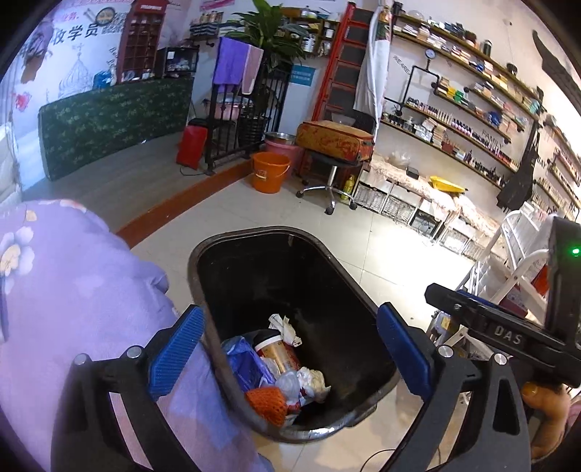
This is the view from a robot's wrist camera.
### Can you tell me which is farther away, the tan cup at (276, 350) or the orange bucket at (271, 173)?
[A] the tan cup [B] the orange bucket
B

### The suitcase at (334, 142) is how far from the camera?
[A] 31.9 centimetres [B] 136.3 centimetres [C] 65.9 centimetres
B

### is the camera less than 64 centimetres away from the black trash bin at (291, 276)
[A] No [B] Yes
B

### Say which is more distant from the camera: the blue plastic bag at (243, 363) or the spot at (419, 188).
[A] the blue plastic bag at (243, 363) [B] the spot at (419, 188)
B

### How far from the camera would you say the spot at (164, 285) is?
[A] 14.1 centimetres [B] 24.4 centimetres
B

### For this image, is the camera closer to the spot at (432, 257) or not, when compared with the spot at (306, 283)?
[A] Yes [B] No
B

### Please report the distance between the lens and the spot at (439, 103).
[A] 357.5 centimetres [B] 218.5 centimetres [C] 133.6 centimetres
C

